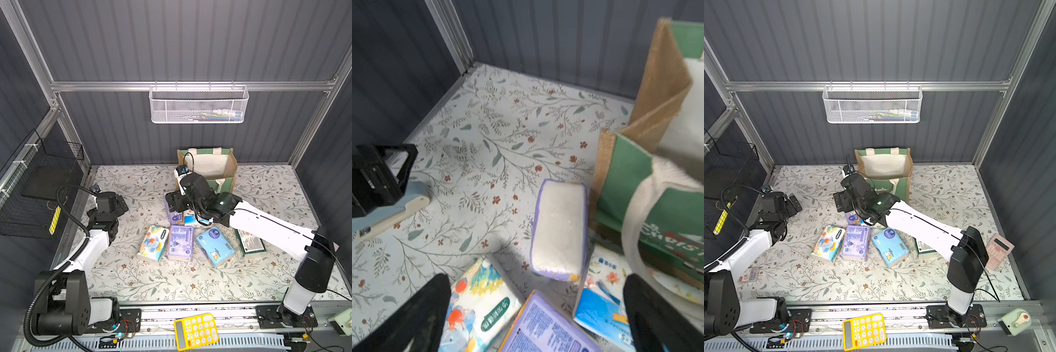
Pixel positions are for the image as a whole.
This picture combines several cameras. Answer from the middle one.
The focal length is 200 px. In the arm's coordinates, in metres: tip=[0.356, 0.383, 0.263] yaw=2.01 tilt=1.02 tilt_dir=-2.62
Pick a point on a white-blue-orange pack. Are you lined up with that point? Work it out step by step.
White-blue-orange pack: at (601, 292)
Going straight down, the gripper lands at: (561, 298)
Offset right in the picture ≈ 0.053 m
Offset up in the picture ≈ 0.005 m
Picture right, in the arm's axes = (cos(yaw), sin(yaw)) = (cos(2.01), sin(2.01)) = (-0.425, 0.905)
Picture up, in the arm's axes = (-sin(yaw), cos(yaw)) = (-0.905, -0.425)
Move = offset right × picture right + offset up × picture up = 0.053 × (-0.425, 0.905) + 0.005 × (-0.905, -0.425) = (-0.027, 0.046) m
New position = tip + move = (0.356, 0.383) + (-0.027, 0.046) = (0.329, 0.429) m
Distance to move = √((-0.027)² + 0.046²) = 0.053 m
Lined up (within 0.02 m)? 0.053 ≥ 0.02, so no
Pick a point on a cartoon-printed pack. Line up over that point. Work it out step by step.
Cartoon-printed pack: at (479, 304)
Going straight down, the gripper lands at: (561, 298)
Offset right in the picture ≈ -0.107 m
Offset up in the picture ≈ -0.008 m
Picture right, in the arm's axes = (cos(yaw), sin(yaw)) = (cos(2.01), sin(2.01)) = (-0.425, 0.905)
Picture up, in the arm's axes = (-sin(yaw), cos(yaw)) = (-0.905, -0.425)
Move = offset right × picture right + offset up × picture up = -0.107 × (-0.425, 0.905) + (-0.008) × (-0.905, -0.425) = (0.053, -0.093) m
New position = tip + move = (0.356, 0.383) + (0.053, -0.093) = (0.409, 0.290) m
Distance to move = √(0.053² + (-0.093)²) = 0.107 m
Already lined up (within 0.02 m)? 0.107 ≥ 0.02, so no
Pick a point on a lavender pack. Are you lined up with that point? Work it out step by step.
Lavender pack: at (559, 225)
Going straight down, the gripper lands at: (561, 298)
Offset right in the picture ≈ 0.007 m
Offset up in the picture ≈ 0.063 m
Picture right, in the arm's axes = (cos(yaw), sin(yaw)) = (cos(2.01), sin(2.01)) = (-0.425, 0.905)
Picture up, in the arm's axes = (-sin(yaw), cos(yaw)) = (-0.905, -0.425)
Move = offset right × picture right + offset up × picture up = 0.007 × (-0.425, 0.905) + 0.063 × (-0.905, -0.425) = (-0.060, -0.020) m
New position = tip + move = (0.356, 0.383) + (-0.060, -0.020) = (0.296, 0.363) m
Distance to move = √((-0.060)² + (-0.020)²) = 0.063 m
Lined up (within 0.02 m)? 0.063 ≥ 0.02, so no
